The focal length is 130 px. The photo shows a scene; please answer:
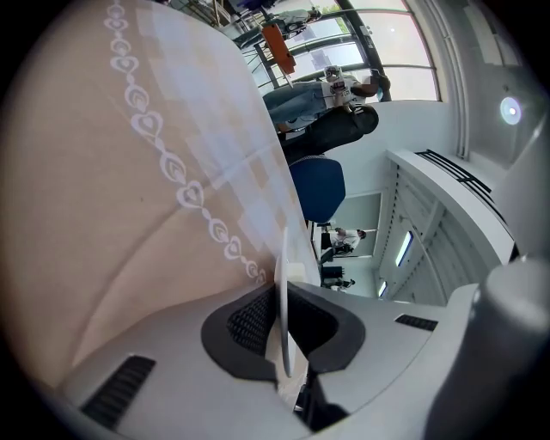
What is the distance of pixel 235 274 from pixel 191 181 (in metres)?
0.07

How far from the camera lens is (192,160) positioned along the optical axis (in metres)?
0.07

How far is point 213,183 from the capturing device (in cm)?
8.6

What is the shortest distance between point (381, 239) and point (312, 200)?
4.83m

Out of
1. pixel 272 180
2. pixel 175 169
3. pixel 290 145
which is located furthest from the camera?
pixel 290 145

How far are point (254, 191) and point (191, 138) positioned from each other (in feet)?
0.25

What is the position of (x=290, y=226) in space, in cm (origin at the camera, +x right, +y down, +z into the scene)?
(2.3, 1.3, 20.8)

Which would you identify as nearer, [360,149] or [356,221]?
[360,149]

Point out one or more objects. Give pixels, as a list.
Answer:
- plate [283, 283]

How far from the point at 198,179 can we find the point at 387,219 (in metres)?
4.92

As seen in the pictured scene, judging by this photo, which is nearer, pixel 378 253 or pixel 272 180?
pixel 272 180

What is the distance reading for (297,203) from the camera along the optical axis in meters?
0.25

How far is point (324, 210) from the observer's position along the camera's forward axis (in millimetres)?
826

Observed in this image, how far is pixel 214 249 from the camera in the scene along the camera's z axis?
3.23 inches

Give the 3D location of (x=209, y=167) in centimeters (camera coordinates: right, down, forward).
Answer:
(-4.8, -3.7, 8.3)

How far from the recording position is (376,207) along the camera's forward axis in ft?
11.09

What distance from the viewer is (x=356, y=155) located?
8.759 ft

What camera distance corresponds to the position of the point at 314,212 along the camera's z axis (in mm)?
843
